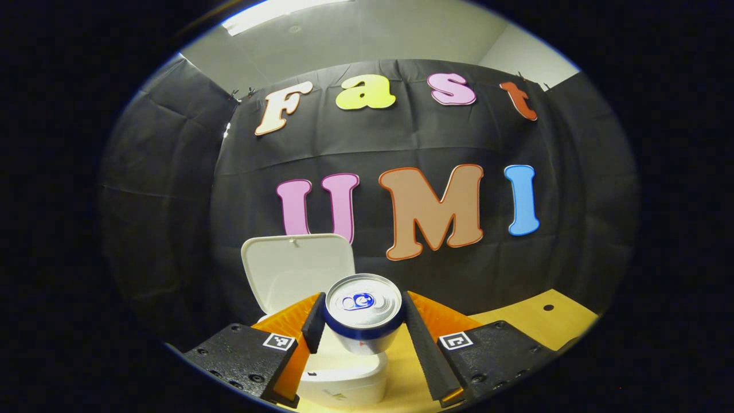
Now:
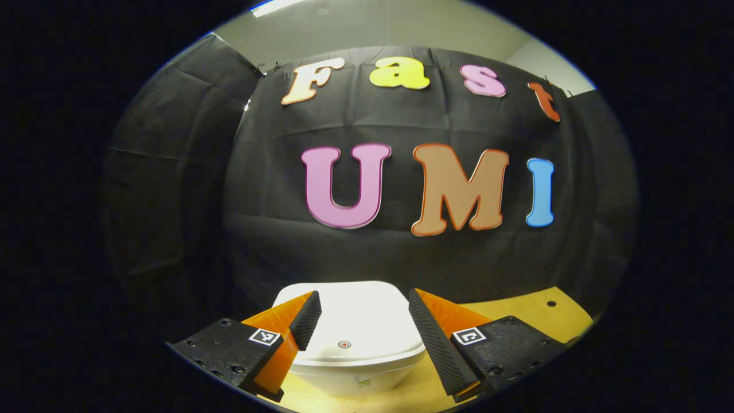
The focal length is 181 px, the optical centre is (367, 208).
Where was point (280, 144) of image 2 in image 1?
[256, 177]
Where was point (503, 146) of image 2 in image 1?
[476, 158]
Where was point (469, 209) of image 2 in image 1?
[445, 229]
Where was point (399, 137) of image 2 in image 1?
[368, 163]
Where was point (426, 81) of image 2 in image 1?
[392, 99]
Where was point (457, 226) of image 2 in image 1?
[434, 246]
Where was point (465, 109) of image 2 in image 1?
[433, 124]
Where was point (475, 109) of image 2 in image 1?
[443, 122]
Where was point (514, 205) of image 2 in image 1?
[494, 217]
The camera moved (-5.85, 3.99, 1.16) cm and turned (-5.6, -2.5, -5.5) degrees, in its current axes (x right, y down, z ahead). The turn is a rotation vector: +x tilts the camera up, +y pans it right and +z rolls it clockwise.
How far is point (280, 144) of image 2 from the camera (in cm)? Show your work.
In image 1: (256, 177)
Lens distortion: too large to triangulate
Depth ≈ 59.8 cm
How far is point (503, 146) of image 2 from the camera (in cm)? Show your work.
In image 1: (476, 158)
Lens distortion: too large to triangulate
Depth ≈ 43.3 cm
